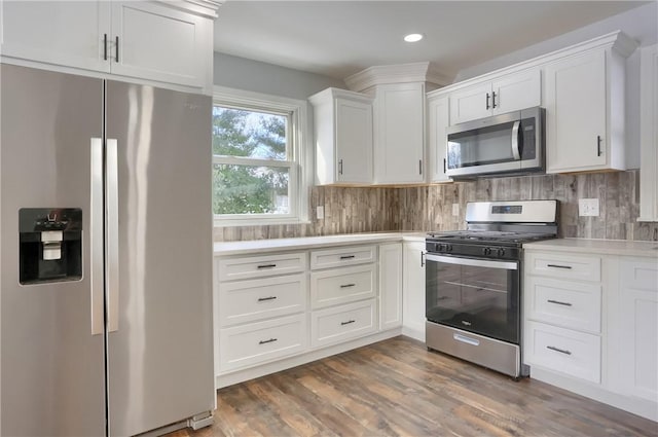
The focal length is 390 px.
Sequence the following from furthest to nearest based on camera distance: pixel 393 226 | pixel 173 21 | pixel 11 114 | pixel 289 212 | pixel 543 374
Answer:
pixel 393 226 > pixel 289 212 > pixel 543 374 > pixel 173 21 > pixel 11 114

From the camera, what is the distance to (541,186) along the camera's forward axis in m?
3.01

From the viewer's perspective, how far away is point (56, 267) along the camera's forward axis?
1707mm

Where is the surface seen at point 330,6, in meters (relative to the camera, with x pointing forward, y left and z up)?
(2.44, -0.01, 1.33)

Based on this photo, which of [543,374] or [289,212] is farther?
[289,212]

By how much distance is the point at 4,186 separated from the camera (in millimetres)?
1569

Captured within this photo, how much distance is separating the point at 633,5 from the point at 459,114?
1.26 meters

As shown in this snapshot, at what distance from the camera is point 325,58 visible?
327 centimetres

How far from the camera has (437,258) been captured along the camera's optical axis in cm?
304

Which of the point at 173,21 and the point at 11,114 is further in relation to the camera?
the point at 173,21

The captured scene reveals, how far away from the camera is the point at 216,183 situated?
10.2 ft

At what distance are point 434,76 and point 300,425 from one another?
9.99ft

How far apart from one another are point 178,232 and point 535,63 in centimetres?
264

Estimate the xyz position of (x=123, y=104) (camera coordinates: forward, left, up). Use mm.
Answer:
(1794, 950, 528)

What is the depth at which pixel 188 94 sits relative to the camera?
1.99 metres

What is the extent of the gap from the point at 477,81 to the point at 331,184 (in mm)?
1465

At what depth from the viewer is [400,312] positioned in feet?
11.2

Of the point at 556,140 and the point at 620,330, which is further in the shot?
the point at 556,140

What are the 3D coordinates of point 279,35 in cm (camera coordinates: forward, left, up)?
(282, 36, 133)

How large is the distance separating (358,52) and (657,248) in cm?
242

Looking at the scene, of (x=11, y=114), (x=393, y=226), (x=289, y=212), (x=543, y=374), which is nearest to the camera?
(x=11, y=114)

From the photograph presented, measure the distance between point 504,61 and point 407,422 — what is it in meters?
2.93

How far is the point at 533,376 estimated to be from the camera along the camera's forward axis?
2.60 m
